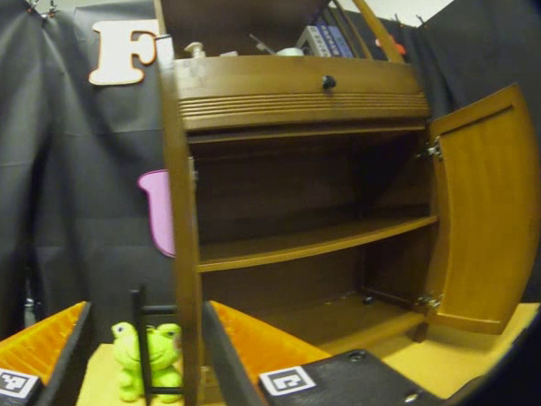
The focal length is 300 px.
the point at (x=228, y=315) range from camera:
5.4 inches
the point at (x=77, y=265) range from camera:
20.7 inches
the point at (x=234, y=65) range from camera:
12.9 inches
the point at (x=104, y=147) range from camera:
22.6 inches
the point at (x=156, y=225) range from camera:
23.8 inches
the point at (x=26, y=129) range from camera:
16.5 inches
